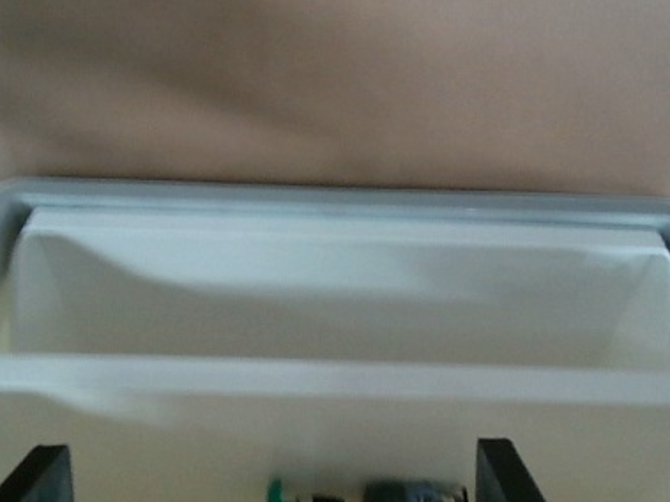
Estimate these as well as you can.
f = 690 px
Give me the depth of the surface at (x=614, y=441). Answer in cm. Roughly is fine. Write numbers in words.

Twenty-four centimetres.

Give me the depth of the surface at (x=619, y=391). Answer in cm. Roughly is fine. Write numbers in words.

Twenty-two centimetres.

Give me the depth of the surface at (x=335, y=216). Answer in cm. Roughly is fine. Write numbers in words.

Twenty-seven centimetres.

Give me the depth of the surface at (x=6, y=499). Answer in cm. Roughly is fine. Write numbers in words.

Thirteen centimetres.

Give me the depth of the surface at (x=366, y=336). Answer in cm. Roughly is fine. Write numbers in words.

Thirty centimetres.

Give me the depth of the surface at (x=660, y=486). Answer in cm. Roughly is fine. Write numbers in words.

Twenty-five centimetres.

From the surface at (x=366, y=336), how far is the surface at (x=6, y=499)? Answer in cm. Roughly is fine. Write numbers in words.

Nineteen centimetres.

